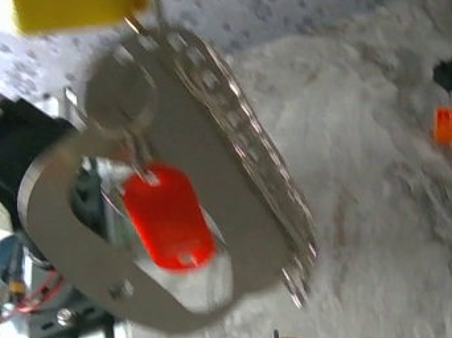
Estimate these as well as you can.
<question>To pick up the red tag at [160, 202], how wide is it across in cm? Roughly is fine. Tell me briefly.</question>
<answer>The red tag at [160, 202] has a width of 2 centimetres.</answer>
